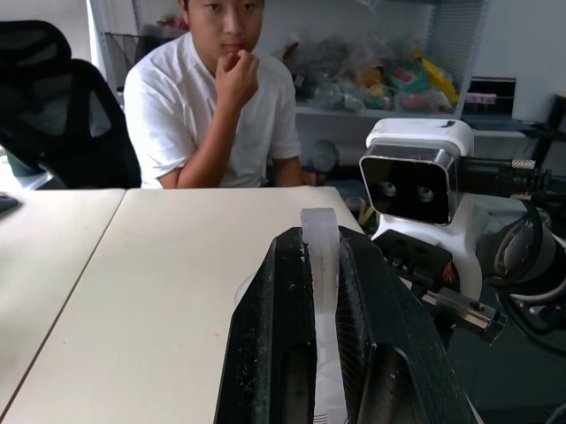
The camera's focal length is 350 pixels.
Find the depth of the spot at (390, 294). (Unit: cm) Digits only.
6.7
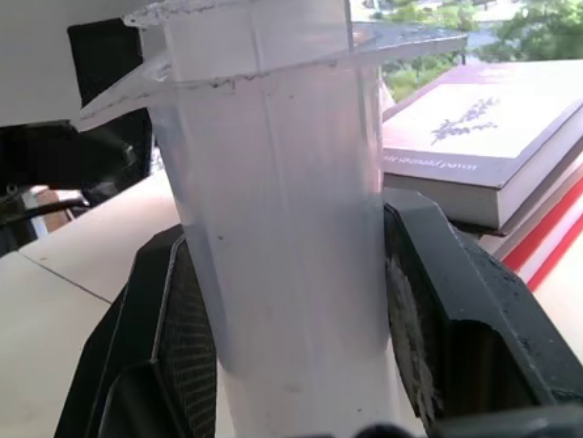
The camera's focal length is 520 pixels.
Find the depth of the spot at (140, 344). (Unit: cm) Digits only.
6.4
